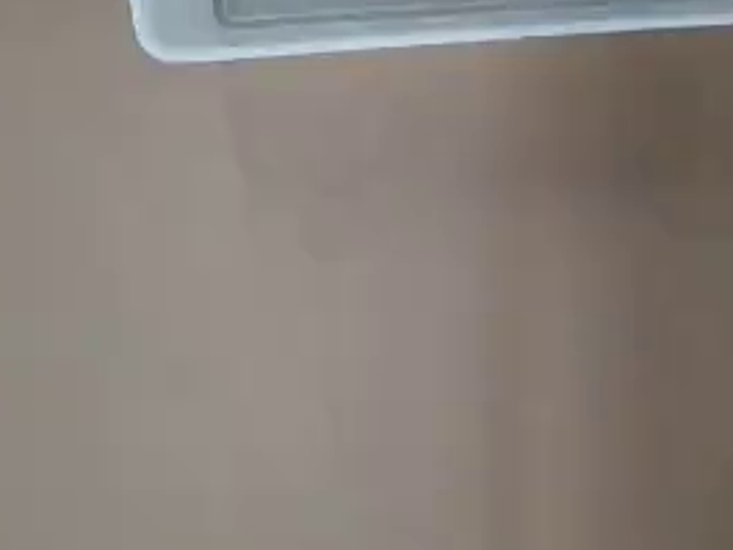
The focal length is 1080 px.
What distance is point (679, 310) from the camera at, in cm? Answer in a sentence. Point (679, 310) is at a depth of 57.1cm.
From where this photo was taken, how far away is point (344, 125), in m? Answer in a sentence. The z-distance from the camera to point (344, 125) is 0.563m.
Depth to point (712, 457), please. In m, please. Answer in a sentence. Along the camera's viewing axis, point (712, 457) is 0.589m out.
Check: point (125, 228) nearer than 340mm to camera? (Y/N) N.
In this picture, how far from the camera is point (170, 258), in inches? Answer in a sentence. Relative to the camera, point (170, 258) sits at a depth of 23.2in.
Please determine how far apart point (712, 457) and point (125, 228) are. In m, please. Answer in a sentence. Going straight from point (712, 457) to point (125, 228) covers 0.344m.
